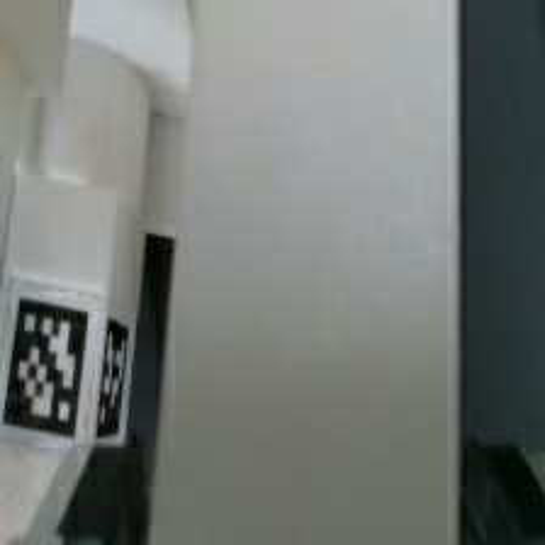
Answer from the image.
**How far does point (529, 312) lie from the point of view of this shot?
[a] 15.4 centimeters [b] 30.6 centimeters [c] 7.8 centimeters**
a

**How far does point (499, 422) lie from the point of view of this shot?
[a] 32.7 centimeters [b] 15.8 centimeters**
b

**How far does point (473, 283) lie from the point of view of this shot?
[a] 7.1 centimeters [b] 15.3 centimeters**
b

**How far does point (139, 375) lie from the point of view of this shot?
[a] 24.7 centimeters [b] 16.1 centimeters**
b

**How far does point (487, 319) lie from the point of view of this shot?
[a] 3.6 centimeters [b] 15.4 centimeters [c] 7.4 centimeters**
b

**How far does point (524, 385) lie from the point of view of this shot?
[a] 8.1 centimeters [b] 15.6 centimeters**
b

